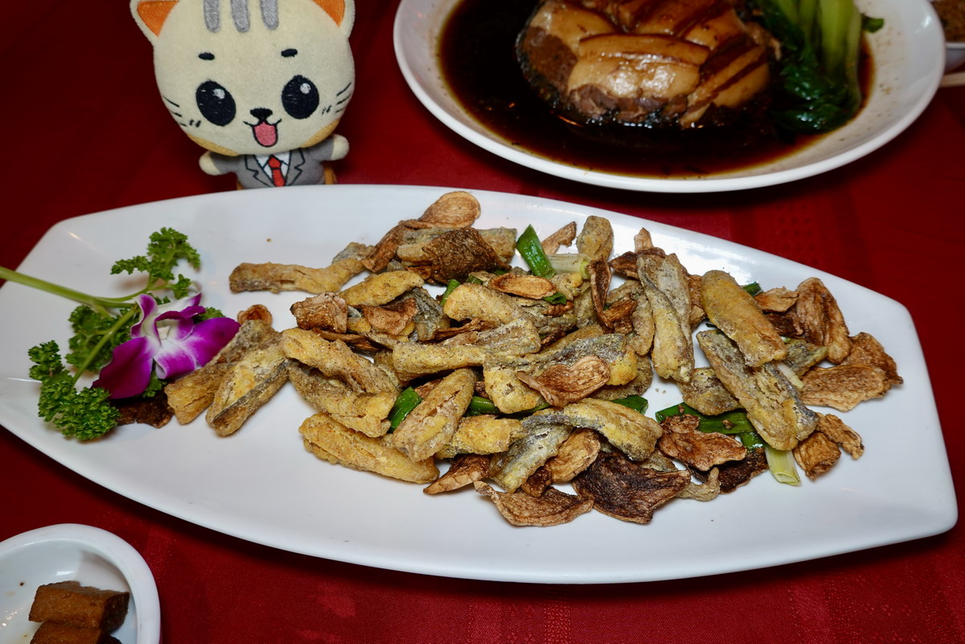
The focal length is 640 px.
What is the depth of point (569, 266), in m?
0.31
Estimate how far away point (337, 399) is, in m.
0.27
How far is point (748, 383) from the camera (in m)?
0.26
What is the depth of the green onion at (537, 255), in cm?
32.2
